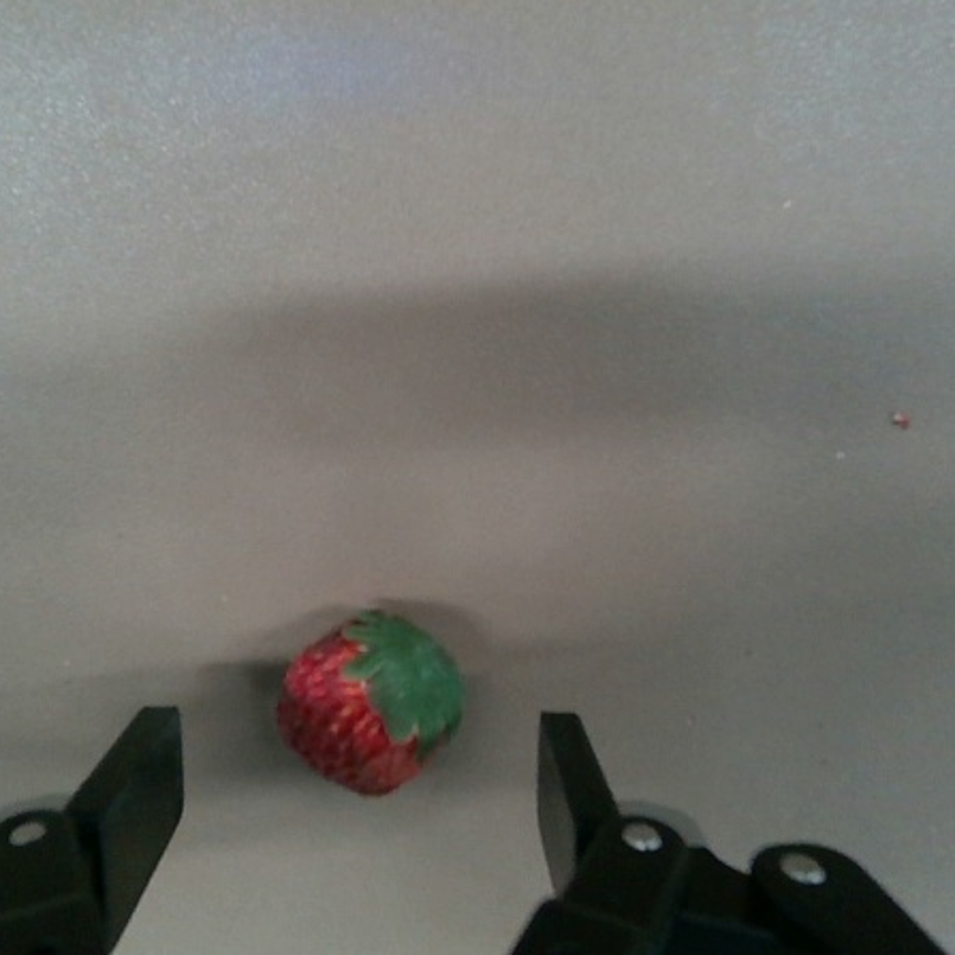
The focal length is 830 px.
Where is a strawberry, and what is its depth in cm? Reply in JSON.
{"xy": [368, 708], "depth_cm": 14.9}
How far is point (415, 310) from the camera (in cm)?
15.6
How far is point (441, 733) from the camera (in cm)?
15.6
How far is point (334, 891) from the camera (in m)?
0.189
